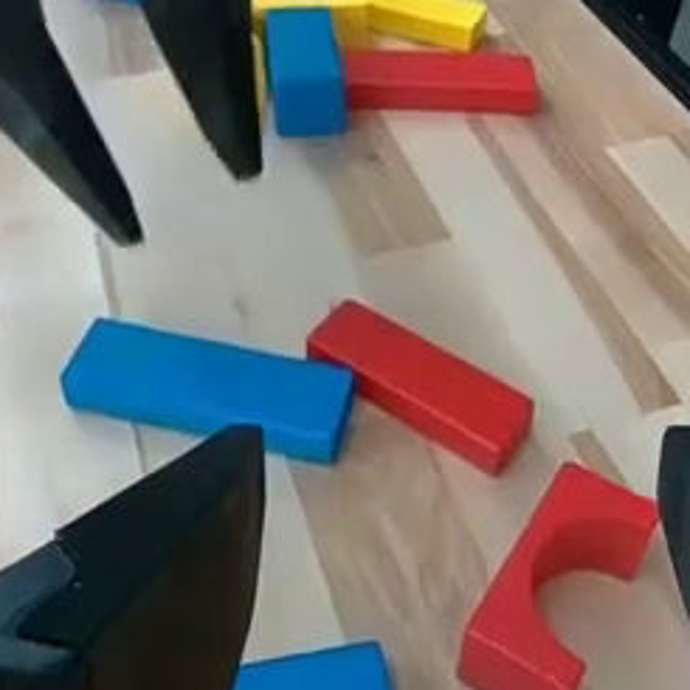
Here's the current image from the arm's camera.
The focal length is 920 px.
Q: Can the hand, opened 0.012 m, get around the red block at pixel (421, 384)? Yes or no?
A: no
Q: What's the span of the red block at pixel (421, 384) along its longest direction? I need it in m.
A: 0.077 m
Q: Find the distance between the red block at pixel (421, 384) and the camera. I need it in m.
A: 0.292 m
